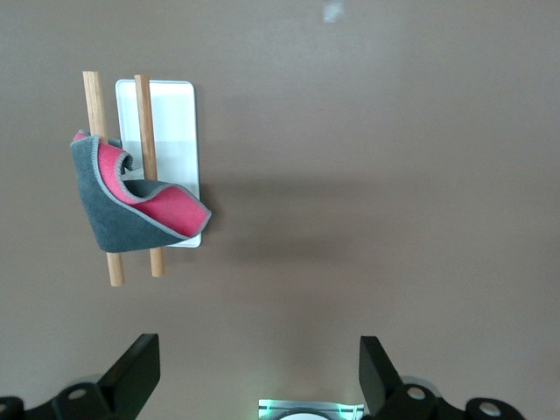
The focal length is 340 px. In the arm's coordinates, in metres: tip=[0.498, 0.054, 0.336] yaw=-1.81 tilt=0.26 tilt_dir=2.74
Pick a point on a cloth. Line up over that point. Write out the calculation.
Cloth: at (135, 214)
Going straight down, the gripper lands at: (285, 174)
Offset right in the image ≈ -0.152 m
Offset up in the image ≈ -0.005 m
Image right, in the arm's axes = (cos(yaw), sin(yaw)) = (cos(-1.81), sin(-1.81)) = (-0.237, -0.972)
Image up, in the arm's axes = (-sin(yaw), cos(yaw)) = (0.972, -0.237)
Move = offset right * image right + offset up * image up = -0.152 * (-0.237, -0.972) + (-0.005) * (0.972, -0.237) = (0.031, 0.149) m
Target = tip + move = (0.498, 0.054) + (0.031, 0.149) = (0.529, 0.203) m
Distance to move = sqrt(0.031^2 + 0.149^2) = 0.152 m
Lined up already (within 0.02 m)? 0.152 >= 0.02, so no
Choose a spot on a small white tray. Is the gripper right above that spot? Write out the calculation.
Small white tray: at (173, 114)
Going straight down, the gripper lands at: (285, 174)
Offset right in the image ≈ -0.153 m
Offset up in the image ≈ 0.086 m
Image right, in the arm's axes = (cos(yaw), sin(yaw)) = (cos(-1.81), sin(-1.81)) = (-0.237, -0.972)
Image up, in the arm's axes = (-sin(yaw), cos(yaw)) = (0.972, -0.237)
Move = offset right * image right + offset up * image up = -0.153 * (-0.237, -0.972) + 0.086 * (0.972, -0.237) = (0.120, 0.128) m
Target = tip + move = (0.498, 0.054) + (0.120, 0.128) = (0.618, 0.182) m
Distance to move = sqrt(0.120^2 + 0.128^2) = 0.175 m
Lined up (within 0.02 m)? 0.175 >= 0.02, so no
